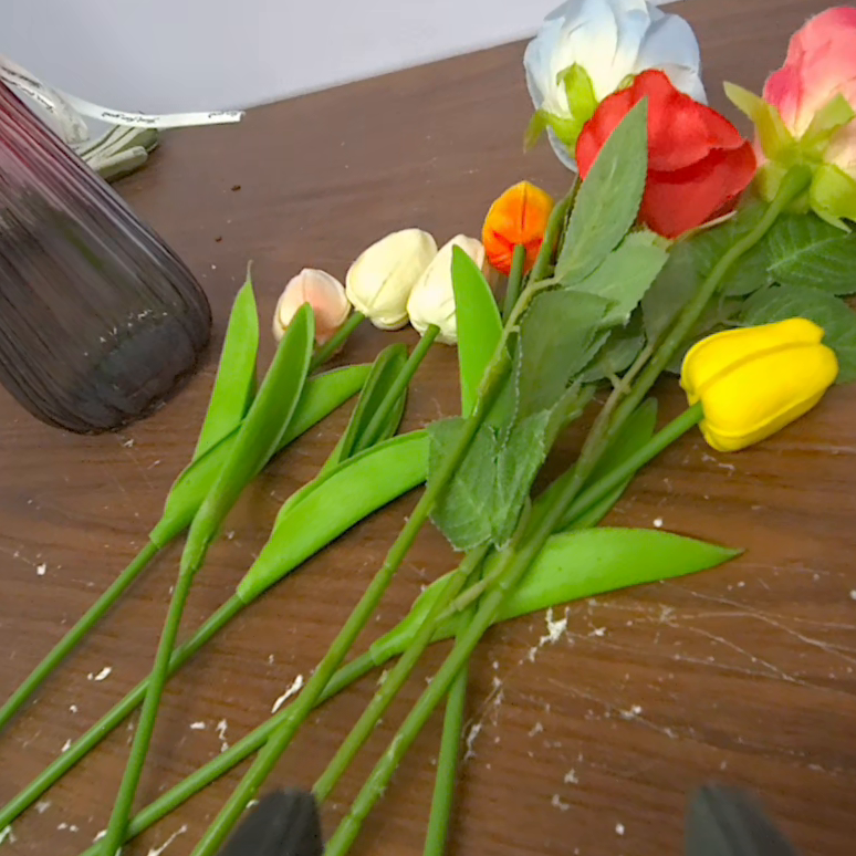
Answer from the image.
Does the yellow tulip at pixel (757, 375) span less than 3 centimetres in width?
no

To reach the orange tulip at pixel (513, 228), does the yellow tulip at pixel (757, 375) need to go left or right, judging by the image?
left

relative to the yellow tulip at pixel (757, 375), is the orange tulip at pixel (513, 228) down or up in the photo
up

